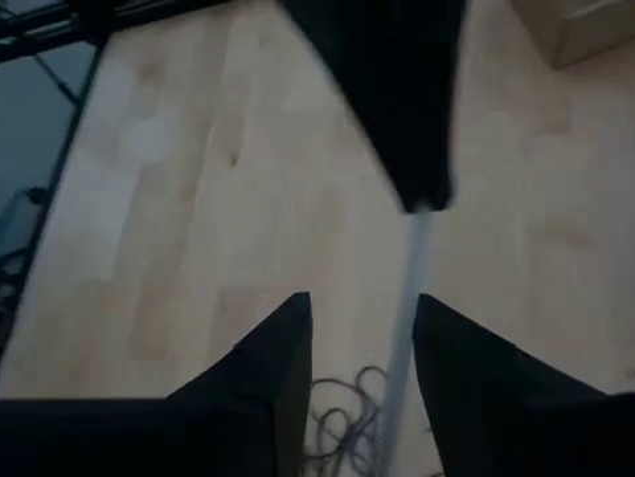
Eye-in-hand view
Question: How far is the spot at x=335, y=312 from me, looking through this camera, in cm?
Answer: About 34.2 cm.

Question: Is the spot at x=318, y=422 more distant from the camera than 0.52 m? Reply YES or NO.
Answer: NO.

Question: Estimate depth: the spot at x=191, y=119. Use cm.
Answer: About 48.0 cm.

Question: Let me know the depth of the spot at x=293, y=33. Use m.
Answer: About 0.478 m.

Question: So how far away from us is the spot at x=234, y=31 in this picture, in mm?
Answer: About 512 mm.

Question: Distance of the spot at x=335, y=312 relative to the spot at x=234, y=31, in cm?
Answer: About 36.8 cm.

